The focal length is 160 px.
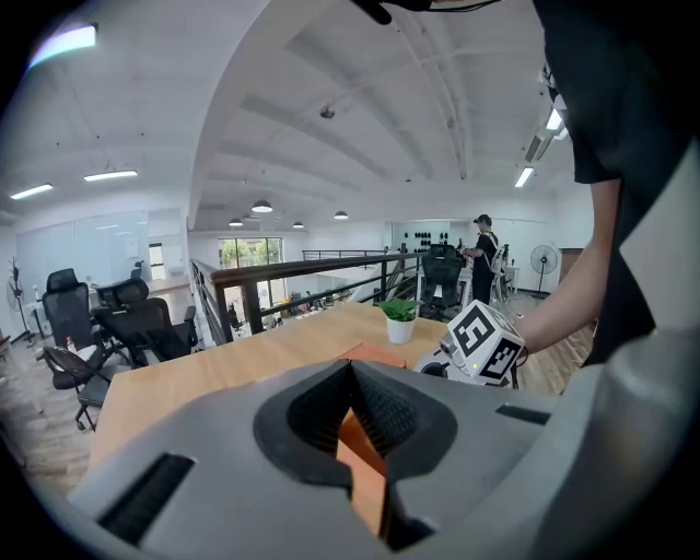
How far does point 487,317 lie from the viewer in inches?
6.39

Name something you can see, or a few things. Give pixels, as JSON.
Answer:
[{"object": "person", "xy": [481, 254]}]

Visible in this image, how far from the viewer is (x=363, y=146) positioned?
3.455 meters

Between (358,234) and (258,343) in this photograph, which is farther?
(358,234)

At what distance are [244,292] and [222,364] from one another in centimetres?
39.3

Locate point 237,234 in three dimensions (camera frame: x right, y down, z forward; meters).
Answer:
(-4.259, -1.739, 5.495)

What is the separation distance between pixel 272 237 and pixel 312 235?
1710 millimetres

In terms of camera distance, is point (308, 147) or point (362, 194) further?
point (362, 194)

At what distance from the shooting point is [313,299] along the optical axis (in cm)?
107.9

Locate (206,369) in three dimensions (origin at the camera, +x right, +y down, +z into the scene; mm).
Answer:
(-453, 282, 386)

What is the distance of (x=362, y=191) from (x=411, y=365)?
6.504 m

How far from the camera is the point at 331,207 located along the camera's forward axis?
6.537 m

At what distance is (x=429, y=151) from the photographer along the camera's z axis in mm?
3341

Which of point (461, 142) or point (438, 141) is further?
point (438, 141)

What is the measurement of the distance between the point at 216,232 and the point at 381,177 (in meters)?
6.087

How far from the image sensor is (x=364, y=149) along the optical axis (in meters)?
3.605

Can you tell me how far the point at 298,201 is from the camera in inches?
250.66

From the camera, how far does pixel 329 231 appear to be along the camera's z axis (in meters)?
6.747
